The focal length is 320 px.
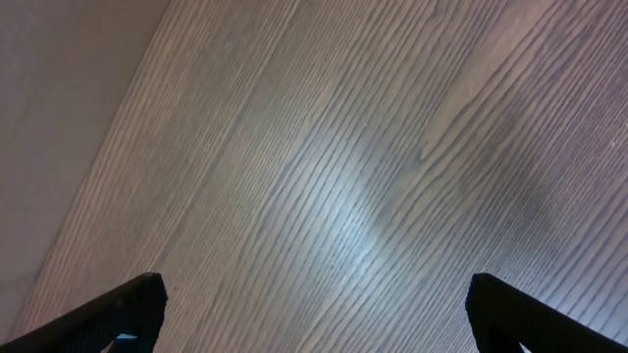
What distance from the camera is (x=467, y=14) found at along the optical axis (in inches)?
12.53

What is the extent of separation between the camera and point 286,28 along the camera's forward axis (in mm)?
371

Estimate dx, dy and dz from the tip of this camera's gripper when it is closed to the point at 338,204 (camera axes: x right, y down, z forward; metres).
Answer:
(0.030, -0.003, 0.256)

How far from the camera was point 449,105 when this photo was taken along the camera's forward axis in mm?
322

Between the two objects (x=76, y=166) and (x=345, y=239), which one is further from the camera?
(x=76, y=166)

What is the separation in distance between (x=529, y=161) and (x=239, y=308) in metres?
0.350

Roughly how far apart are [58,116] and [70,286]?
24.5 centimetres

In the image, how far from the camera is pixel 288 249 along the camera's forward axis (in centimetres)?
36.5

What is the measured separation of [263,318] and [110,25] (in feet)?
1.295

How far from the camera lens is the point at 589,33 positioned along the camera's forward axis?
0.953ft

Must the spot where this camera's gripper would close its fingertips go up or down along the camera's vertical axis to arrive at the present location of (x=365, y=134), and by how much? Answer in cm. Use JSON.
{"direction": "up", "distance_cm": 7.8}

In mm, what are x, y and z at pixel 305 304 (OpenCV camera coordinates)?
(-6, 146, 359)

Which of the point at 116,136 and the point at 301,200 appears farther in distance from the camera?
the point at 116,136

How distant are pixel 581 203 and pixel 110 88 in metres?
0.546

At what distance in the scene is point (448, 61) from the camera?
323 mm

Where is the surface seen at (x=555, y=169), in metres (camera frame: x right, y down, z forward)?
(0.230, -0.006, 0.296)

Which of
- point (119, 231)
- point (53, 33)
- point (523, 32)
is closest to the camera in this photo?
point (523, 32)

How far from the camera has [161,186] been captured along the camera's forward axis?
1.355 ft

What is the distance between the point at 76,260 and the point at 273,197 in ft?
1.039

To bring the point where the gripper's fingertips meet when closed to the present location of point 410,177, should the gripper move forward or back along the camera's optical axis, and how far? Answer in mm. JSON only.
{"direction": "forward", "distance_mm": 236}

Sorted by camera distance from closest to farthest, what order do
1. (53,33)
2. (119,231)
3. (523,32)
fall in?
1. (523,32)
2. (53,33)
3. (119,231)

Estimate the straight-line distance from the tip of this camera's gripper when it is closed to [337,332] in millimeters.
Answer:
291

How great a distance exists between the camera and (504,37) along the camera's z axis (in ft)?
1.014

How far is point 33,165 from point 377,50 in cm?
43.1

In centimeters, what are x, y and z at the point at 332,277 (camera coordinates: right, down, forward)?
(2.3, 11.3, 35.2)

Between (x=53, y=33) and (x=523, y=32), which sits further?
(x=53, y=33)

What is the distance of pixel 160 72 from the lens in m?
0.417
